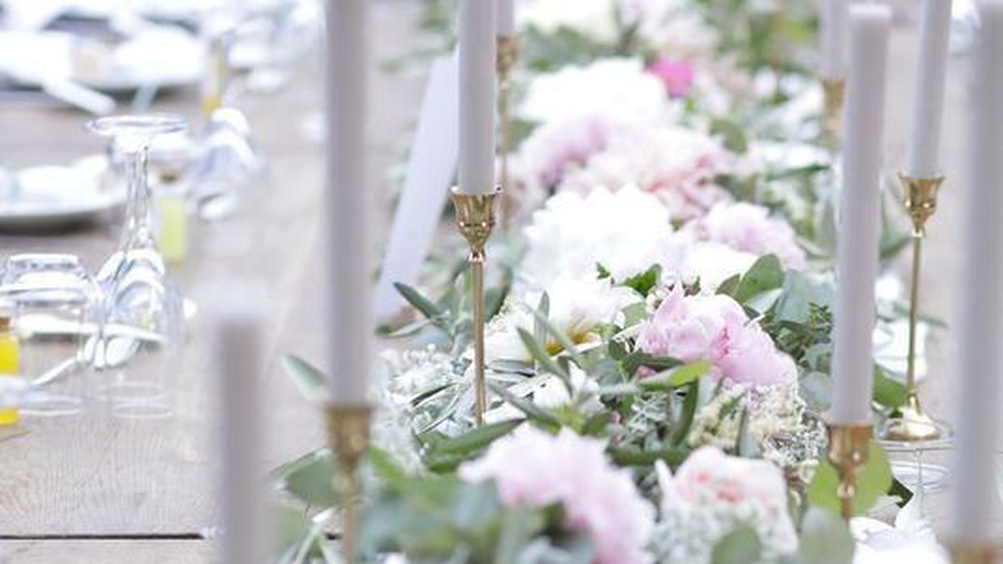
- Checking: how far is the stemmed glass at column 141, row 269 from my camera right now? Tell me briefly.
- About 229 cm.
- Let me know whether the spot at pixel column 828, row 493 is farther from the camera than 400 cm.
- No.
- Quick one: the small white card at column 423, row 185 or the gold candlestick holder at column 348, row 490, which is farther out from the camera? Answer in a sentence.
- The small white card lies farther out.
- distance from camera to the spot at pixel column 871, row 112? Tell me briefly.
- About 163 cm from the camera.
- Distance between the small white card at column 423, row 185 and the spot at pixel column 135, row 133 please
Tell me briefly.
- Straight line: 20 cm.
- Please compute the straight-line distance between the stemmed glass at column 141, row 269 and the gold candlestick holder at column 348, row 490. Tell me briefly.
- Roughly 84 cm in a straight line.
